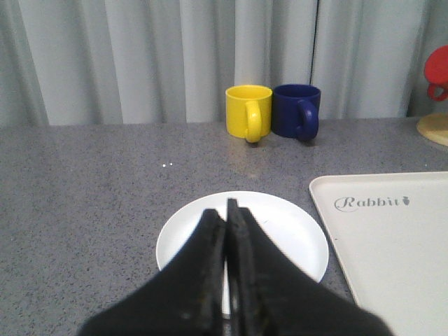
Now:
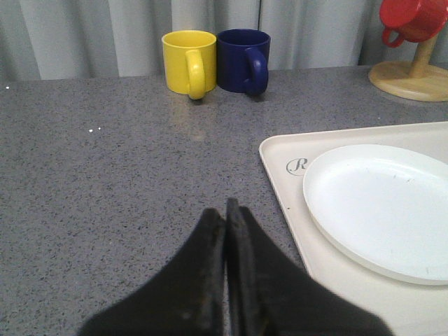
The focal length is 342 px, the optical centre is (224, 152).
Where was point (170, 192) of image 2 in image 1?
hidden
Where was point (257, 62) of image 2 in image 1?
[309, 112]
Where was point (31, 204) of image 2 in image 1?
[118, 221]
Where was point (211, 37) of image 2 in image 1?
[267, 91]
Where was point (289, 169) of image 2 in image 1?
[337, 205]
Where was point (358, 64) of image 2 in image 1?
[406, 115]
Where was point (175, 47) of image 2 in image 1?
[236, 99]
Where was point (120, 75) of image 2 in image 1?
[188, 121]
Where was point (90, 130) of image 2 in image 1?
[163, 165]
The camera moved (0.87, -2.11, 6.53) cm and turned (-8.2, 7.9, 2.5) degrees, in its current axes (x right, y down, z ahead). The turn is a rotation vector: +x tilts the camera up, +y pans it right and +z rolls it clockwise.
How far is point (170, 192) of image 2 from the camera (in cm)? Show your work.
Same point in image 1: hidden, so can't triangulate
Estimated depth ≈ 37.7 cm
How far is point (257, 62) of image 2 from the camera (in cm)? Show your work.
Same point in image 1: (309, 112)
Lens distortion: small
Without the rotation = (309, 112) rotated by (8.2, -7.9, -2.5) degrees = (259, 60)
Disparity in x = 259 - 257 = 2 px, too small to triangulate
Estimated depth ≈ 51.5 cm
